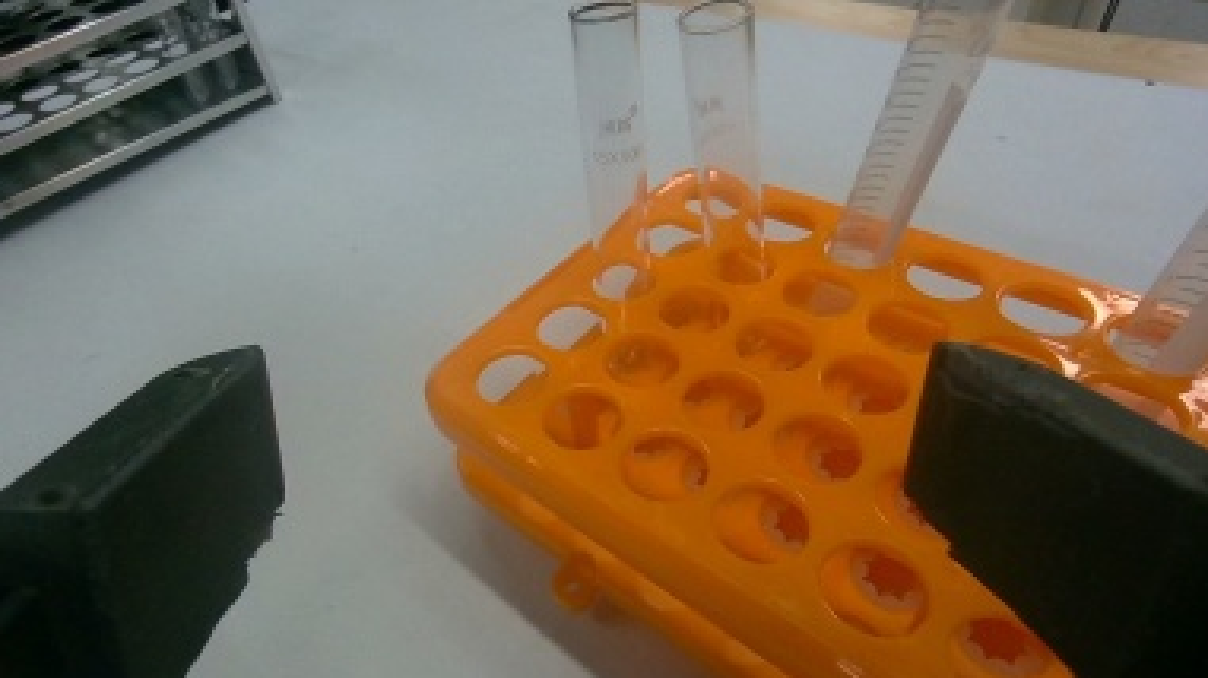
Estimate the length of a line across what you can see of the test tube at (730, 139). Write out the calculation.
Physical size ≈ 1.4 cm
Edge pixels: (692, 141), (756, 138)
Size in pixels = √((756 − 692)² + (141 − 138)²) = 64 px
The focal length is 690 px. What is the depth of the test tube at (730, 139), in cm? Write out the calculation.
Distance from the camera = focal length × physical size / size in pixels = 690 × 1.4 / 64 = 15.1 cm
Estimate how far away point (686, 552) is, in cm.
13.0
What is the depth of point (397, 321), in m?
0.266
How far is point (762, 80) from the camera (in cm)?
36.1
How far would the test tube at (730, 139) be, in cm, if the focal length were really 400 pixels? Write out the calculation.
Distance from the camera = focal length × physical size / size in pixels = 400 × 1.4 / 64 = 8.8 cm
